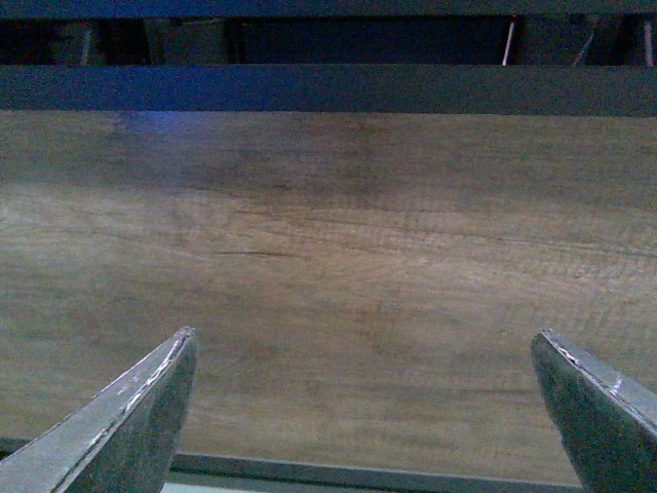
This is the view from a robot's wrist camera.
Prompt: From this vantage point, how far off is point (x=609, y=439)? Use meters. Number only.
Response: 0.077

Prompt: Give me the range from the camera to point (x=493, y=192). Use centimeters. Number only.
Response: 30.2

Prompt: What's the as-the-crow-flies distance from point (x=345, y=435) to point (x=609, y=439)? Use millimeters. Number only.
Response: 416

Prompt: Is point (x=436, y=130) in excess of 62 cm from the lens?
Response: no

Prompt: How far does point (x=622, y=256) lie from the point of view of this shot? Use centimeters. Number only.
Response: 31.4

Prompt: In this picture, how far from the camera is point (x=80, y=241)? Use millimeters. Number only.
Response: 362

